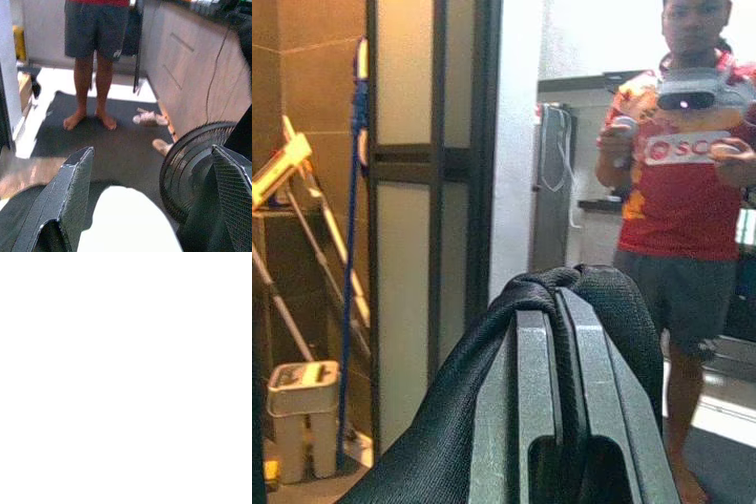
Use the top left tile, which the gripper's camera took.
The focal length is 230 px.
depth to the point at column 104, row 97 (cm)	138.6
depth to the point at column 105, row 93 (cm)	137.8
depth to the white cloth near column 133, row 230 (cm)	32.8
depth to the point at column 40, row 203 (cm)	7.4
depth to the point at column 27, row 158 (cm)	109.3
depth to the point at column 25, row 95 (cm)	127.4
